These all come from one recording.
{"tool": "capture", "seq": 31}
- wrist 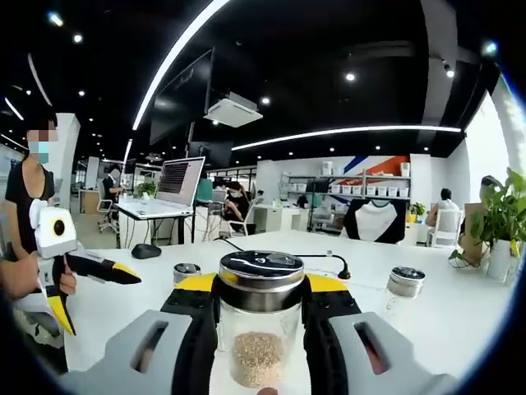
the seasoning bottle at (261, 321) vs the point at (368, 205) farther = the point at (368, 205)
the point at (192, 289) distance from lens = 0.08 metres
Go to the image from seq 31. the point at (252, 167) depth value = 5.95 metres
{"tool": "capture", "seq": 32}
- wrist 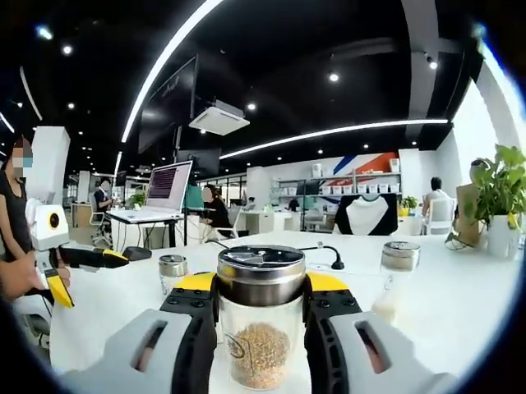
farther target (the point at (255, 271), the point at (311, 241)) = the point at (311, 241)
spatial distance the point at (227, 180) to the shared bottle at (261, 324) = 6.02 metres
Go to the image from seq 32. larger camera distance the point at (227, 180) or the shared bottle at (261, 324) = the point at (227, 180)
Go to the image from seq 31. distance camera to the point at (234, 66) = 2.21 metres
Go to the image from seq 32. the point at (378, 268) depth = 0.36 metres
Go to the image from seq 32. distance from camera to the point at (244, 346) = 0.08 metres
